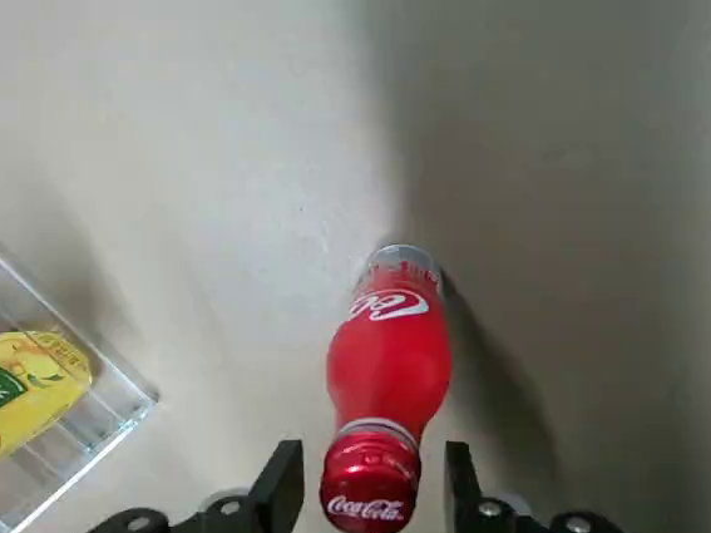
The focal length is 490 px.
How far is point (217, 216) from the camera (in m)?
0.296
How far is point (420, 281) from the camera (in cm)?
23.7
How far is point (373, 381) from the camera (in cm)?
15.7
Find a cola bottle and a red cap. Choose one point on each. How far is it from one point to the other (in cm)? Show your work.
Cola bottle: pixel (389, 360), depth ≈ 16.5 cm
Red cap: pixel (371, 464), depth ≈ 12.4 cm
Difference in the image plane ≈ 2.3 cm
Depth difference = 16.5 - 12.4 = 4.1 cm
Total distance = √(difference in the image plane² + depth difference²) = √(2.3² + 4.1²) = 4.7 cm
